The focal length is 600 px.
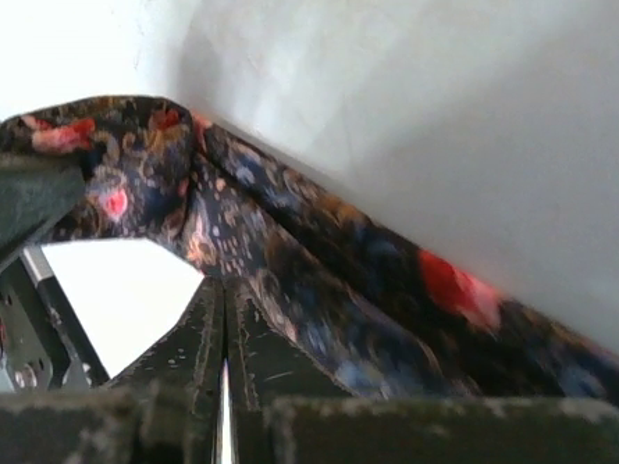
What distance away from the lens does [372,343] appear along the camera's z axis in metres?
0.133

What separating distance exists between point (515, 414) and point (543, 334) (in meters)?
0.081

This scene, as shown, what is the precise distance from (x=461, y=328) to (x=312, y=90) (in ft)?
0.195

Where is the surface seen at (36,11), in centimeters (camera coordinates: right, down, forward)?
(-10.6, -8.6, 21.7)

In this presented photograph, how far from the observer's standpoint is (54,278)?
289 mm

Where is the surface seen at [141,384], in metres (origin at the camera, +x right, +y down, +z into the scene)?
(-0.023, 0.021, 0.079)

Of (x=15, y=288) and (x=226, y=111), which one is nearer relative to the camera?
(x=226, y=111)

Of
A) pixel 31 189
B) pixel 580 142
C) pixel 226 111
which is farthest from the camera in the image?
pixel 226 111

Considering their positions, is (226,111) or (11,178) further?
(226,111)

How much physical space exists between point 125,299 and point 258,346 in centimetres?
14.7

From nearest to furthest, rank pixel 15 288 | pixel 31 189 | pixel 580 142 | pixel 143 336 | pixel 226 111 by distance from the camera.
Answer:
pixel 580 142
pixel 31 189
pixel 226 111
pixel 143 336
pixel 15 288

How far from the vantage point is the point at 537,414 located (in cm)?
3.5

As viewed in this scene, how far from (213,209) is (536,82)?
8.9 centimetres

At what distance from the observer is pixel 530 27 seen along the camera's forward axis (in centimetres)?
10.0

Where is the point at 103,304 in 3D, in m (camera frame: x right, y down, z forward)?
(-0.087, 0.031, 0.244)

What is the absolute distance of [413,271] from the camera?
125mm

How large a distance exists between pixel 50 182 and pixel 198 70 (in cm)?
5.3

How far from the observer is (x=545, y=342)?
11.0 centimetres

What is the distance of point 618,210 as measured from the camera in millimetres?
100

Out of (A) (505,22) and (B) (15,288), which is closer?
(A) (505,22)

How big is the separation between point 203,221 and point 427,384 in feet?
0.247

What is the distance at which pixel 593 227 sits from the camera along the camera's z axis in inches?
4.06

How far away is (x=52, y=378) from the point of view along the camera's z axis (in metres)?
0.291
